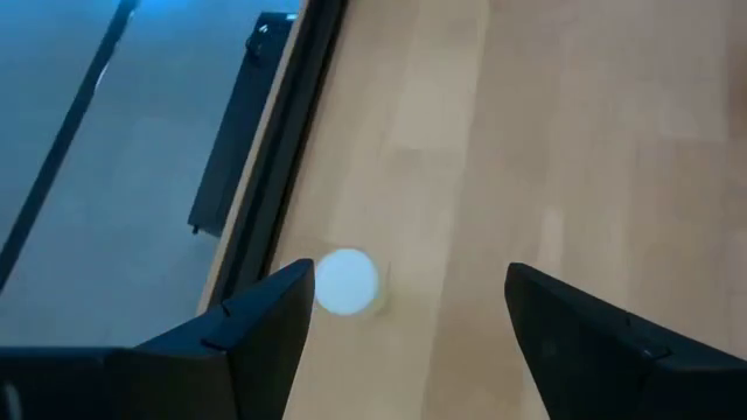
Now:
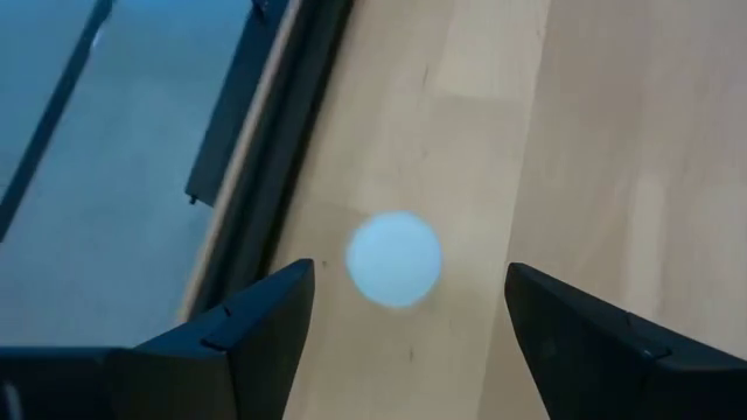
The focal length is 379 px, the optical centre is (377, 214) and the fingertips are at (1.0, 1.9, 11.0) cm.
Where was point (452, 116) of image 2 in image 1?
[402, 165]
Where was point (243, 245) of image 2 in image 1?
[241, 272]
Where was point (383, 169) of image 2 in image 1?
[350, 209]
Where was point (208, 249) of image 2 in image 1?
[216, 269]
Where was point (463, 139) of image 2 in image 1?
[411, 184]
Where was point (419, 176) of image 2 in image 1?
[377, 214]
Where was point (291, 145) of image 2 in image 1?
[277, 191]
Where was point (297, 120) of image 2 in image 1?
[282, 171]
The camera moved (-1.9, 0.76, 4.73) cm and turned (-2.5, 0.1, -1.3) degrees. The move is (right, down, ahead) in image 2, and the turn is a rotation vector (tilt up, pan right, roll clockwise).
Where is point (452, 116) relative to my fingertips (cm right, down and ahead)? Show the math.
Same point in image 1: (402, 165)
Lens distortion: small
With the camera's turn undone = (402, 165) rotated by (2.5, -0.1, 1.3) degrees = (403, 149)
Disparity in x = 403 - 452 = -49 px
Pixels from centre = 403 - 377 = 26 px
Depth = (focal length * move right - pixels from centre * move ahead) / disparity = (379 * (-1.9) - 26 * 4.73) / (-49) = (-720.1 - 122.98) / (-49) = -843.08 / (-49) = 17.2 cm
Right of the camera = (x - centre x) * depth / focal length = (452 - 377) * 17.2 / 379 = 3.4 cm
Down from the camera = (y - centre y) * depth / focal length = (116 - 214) * 17.2 / 379 = -4.4 cm
From the fingertips = (right, down, depth) - fingertips = (3.4, -4.4, 17.2) - (1.0, 1.9, 11.0) = (2.4, -6.3, 6.2) cm
Is that point where the fingertips would close? no
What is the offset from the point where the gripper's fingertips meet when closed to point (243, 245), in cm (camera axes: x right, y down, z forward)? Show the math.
Same point in image 1: (241, 272)
Lens distortion: small
With the camera's turn undone = (241, 272) rotated by (2.5, -0.1, 1.3) degrees = (240, 252)
Disparity in y = 252 - 245 = 7 px, too small to triangulate
Depth ≈ 15.7 cm
Right of the camera = (x - centre x) * depth / focal length = (243 - 377) * 15.7 / 379 = -5.6 cm
Down from the camera = (y - centre y) * depth / focal length = (245 - 214) * 15.7 / 379 = 1.3 cm
From the fingertips = (right, down, depth) - fingertips = (-5.6, 1.3, 15.7) - (1.0, 1.9, 11.0) = (-6.6, -0.6, 4.7) cm
Is that point where the fingertips would close? no
